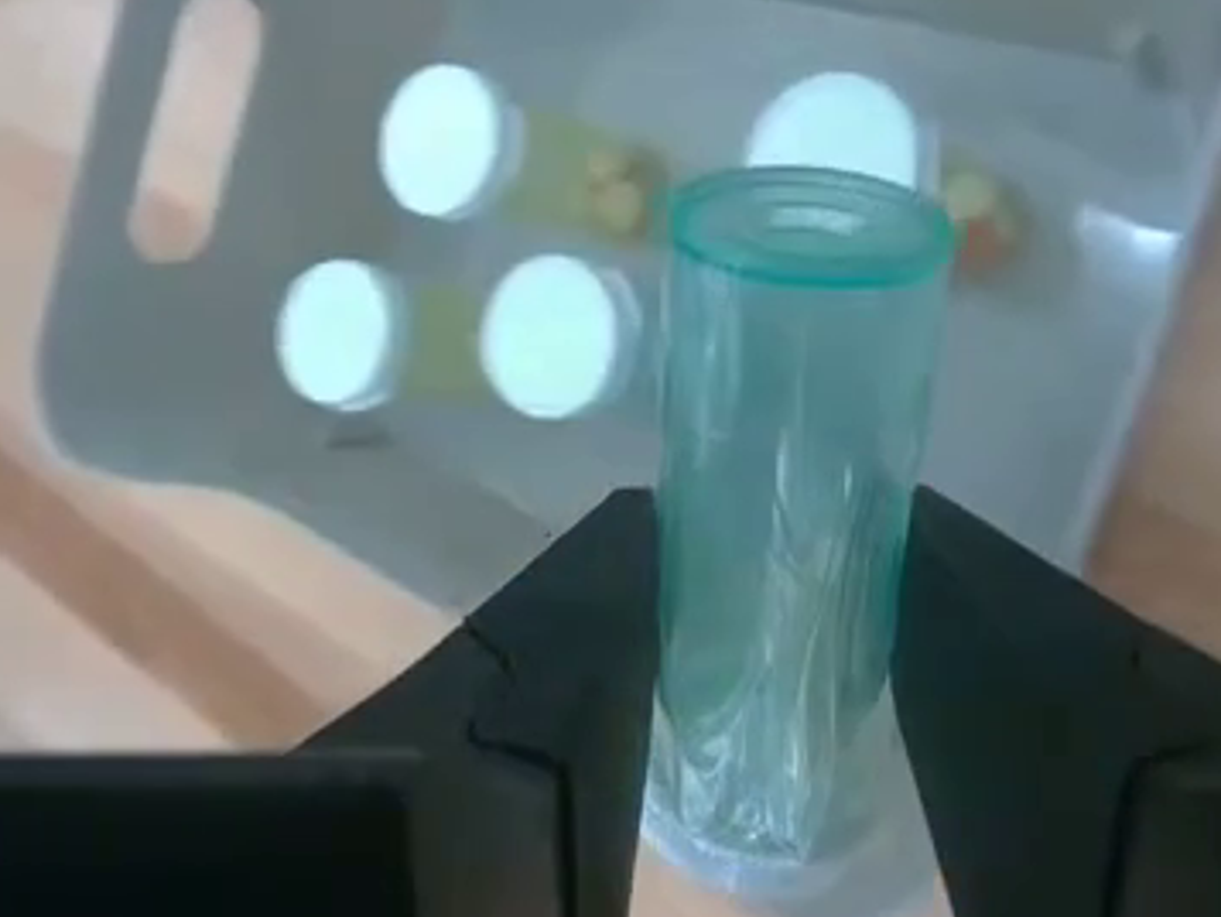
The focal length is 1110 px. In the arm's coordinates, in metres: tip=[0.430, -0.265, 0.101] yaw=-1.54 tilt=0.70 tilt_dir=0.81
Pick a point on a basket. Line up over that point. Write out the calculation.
Basket: pixel (696, 25)
Spot straight below the gripper: (771, 527)
Offset right in the picture ≈ -0.067 m
Offset up in the picture ≈ 0.103 m
Picture right, in the arm's axes = (cos(yaw), sin(yaw)) = (cos(-1.54), sin(-1.54)) = (0.031, -1.000)
Picture up, in the arm's axes = (-sin(yaw), cos(yaw)) = (1.000, 0.031)
Move = offset right × picture right + offset up × picture up = -0.067 × (0.031, -1.000) + 0.103 × (1.000, 0.031) = (0.101, 0.070) m
Goal = tip + move = (0.430, -0.265) + (0.101, 0.070) = (0.531, -0.195) m
Distance to move = √(0.101² + 0.070²) = 0.123 m
Lined up before the move (within 0.02 m)? 0.123 ≥ 0.02, so no
